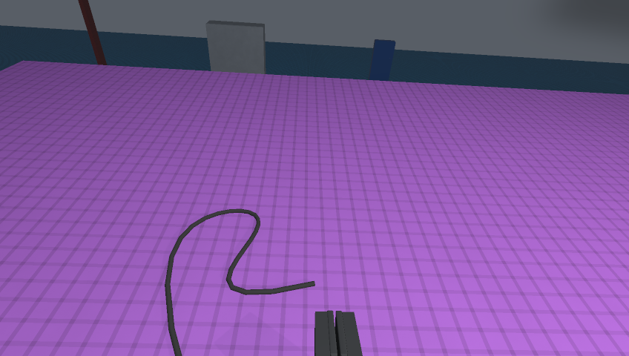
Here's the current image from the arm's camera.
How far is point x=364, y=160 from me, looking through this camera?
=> That's 52.7 cm.
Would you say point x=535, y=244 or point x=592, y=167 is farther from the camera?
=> It would be point x=592, y=167.
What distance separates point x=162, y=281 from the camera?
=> About 33.0 cm from the camera.
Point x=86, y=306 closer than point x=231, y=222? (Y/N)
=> Y
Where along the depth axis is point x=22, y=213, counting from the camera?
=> Its depth is about 39.2 cm.
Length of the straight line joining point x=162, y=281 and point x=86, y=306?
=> The distance is about 6.3 cm.
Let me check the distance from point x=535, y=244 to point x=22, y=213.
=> I'd say 59.6 cm.
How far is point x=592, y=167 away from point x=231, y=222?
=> Best guess: 57.2 cm.
